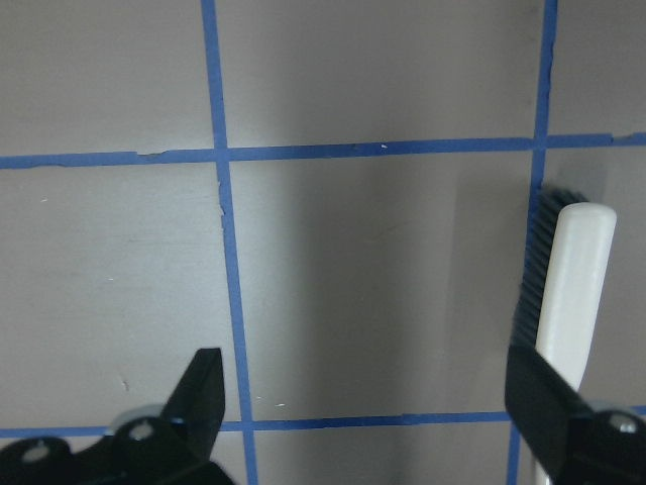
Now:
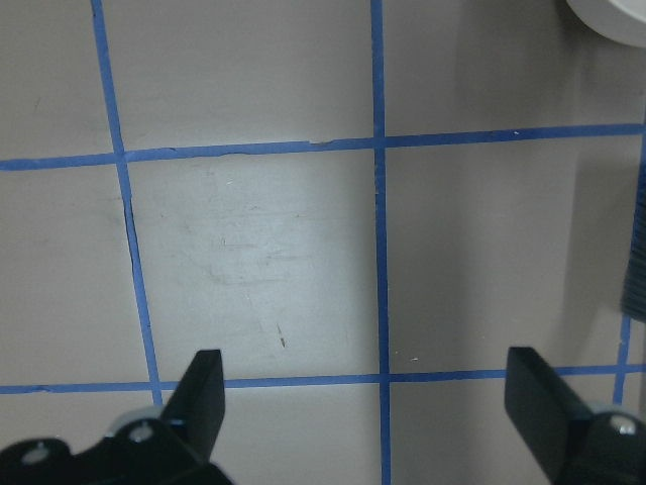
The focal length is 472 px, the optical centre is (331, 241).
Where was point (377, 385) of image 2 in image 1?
[239, 434]
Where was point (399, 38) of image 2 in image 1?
[237, 30]
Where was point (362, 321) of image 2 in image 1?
hidden
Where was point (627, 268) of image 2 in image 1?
[519, 303]
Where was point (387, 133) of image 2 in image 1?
[229, 144]
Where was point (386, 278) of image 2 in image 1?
[240, 313]
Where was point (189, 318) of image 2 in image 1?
[12, 358]
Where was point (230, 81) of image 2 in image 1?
[35, 78]
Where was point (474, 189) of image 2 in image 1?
[338, 211]
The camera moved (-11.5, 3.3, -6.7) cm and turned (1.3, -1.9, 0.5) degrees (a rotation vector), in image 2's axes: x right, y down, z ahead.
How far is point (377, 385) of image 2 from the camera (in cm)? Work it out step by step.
Match in image 1: (239, 434)
Lens distortion: small
With the camera's turn undone = (239, 434) rotated by (-1.3, 1.9, -0.5) degrees = (256, 446)
Disparity in x = 256 - 377 = -121 px
Pixels from centre = 256 - 331 = -75 px
Depth = (focal length * move right - pixels from centre * move ahead) / disparity = (472 * (-11.5) - (-75) * (-6.7)) / (-121) = (-5428 - 502.5) / (-121) = -5930.5 / (-121) = 49.0 cm
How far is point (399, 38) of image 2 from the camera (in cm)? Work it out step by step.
Match in image 1: (237, 30)
Lens distortion: small
With the camera's turn undone = (237, 30) rotated by (-1.3, 1.9, -0.5) degrees = (252, 45)
Disparity in x = 252 - 399 = -147 px
Pixels from centre = 252 - 331 = -79 px
Depth = (focal length * move right - pixels from centre * move ahead) / disparity = (472 * (-11.5) - (-79) * (-6.7)) / (-147) = (-5428 - 529.3) / (-147) = -5957.3 / (-147) = 40.5 cm
